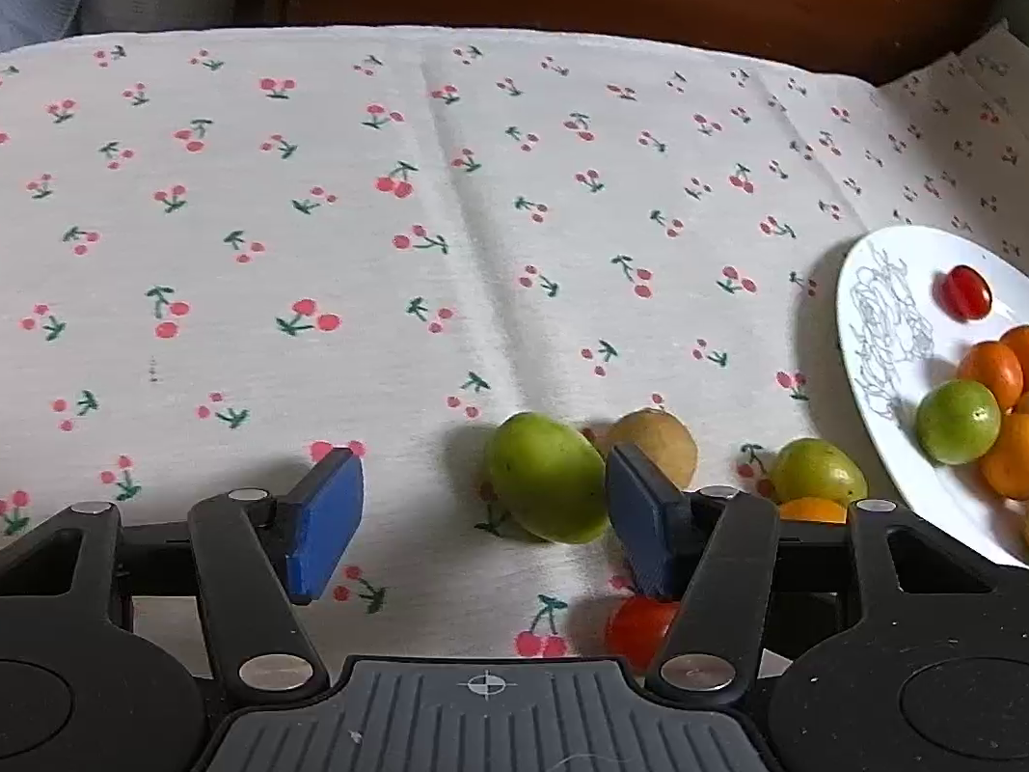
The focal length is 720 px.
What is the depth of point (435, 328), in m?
0.211
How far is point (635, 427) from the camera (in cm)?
18.2
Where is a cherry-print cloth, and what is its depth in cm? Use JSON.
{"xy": [147, 272], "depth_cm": 19.9}
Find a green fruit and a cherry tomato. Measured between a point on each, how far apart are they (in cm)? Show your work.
Green fruit: at (543, 464), depth ≈ 16.4 cm
Cherry tomato: at (639, 625), depth ≈ 14.9 cm
Gap across the image ≈ 4.2 cm
Depth gap = 16.4 - 14.9 = 1.5 cm
Distance = sqrt(gap across the image^2 + depth gap^2) = sqrt(4.2^2 + 1.5^2) = 4.5 cm
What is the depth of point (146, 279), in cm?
19.7
